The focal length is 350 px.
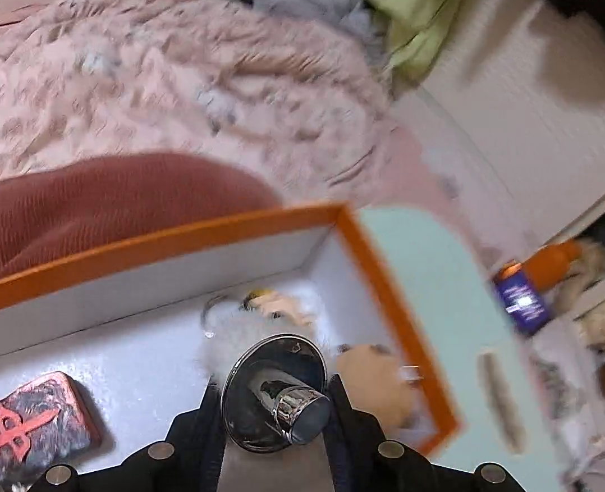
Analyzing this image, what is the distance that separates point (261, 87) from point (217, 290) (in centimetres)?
58.6

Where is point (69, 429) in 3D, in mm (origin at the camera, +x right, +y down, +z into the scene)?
(-97, 74, 105)

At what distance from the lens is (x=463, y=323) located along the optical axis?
256 mm

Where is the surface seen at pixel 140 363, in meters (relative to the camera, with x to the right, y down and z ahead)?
(-0.083, 0.058, 0.155)

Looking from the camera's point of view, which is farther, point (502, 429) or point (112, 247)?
point (502, 429)

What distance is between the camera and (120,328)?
160mm

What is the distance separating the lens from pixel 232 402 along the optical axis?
0.330 feet

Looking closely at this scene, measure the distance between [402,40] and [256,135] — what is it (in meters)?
0.628

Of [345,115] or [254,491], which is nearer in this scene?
[254,491]

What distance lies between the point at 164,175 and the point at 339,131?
518 millimetres

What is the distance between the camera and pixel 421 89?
33.77 inches

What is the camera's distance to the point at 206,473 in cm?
7.0

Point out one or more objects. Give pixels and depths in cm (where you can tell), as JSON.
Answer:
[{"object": "rumpled pink duvet", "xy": [140, 90], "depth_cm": 42.0}, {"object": "round plate", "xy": [274, 399], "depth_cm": 9.7}, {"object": "white fluffy toy", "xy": [218, 343]}, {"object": "orange box", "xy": [117, 253], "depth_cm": 12.0}]

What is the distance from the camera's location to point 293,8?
0.872m

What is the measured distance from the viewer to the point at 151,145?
407 mm

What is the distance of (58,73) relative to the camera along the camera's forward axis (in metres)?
0.338

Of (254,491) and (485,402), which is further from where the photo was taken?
(485,402)

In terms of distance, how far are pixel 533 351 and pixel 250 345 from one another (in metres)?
0.723
